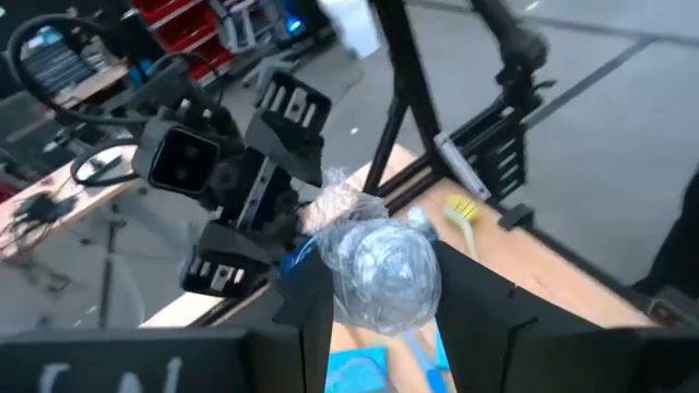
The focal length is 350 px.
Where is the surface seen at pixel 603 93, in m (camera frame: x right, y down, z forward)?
(1.337, -0.568, 1.862)

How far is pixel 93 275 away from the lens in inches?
103.24

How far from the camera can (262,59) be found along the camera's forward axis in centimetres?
380.6

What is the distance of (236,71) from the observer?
12.288 feet

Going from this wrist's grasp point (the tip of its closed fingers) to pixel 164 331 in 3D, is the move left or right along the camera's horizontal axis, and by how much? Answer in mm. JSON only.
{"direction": "left", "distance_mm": 29}

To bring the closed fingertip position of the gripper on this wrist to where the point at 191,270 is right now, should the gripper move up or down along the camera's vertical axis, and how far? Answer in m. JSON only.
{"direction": "down", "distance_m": 0.033}

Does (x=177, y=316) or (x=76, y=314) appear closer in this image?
(x=177, y=316)

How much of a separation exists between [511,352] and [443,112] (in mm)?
2357

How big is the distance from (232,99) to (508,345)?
388.5 centimetres

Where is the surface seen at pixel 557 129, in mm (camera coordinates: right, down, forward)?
(1067, -367, 1824)

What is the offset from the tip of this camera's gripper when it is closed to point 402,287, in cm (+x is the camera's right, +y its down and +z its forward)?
(0.2, 0.2, -2.4)

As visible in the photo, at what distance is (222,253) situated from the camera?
25.7 centimetres

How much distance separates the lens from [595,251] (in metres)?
1.34

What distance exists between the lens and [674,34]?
6.428ft

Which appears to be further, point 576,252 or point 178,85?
point 576,252

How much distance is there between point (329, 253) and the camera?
0.10m

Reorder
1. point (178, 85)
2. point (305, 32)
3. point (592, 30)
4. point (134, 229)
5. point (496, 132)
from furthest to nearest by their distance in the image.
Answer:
point (305, 32), point (134, 229), point (592, 30), point (496, 132), point (178, 85)

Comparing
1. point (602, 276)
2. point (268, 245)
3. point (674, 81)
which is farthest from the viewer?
point (674, 81)

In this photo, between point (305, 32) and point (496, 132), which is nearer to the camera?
point (496, 132)

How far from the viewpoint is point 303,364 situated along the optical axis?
6.3 cm

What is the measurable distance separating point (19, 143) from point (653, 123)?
165.20 inches

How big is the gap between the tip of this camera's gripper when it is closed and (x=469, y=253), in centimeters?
53.0

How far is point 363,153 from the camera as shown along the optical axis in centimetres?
236.9

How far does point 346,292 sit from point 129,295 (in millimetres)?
2724

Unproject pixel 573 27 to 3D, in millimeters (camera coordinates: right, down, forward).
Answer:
(1498, -1165, 2365)

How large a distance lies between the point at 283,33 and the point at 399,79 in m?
3.68

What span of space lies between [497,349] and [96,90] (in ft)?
12.78
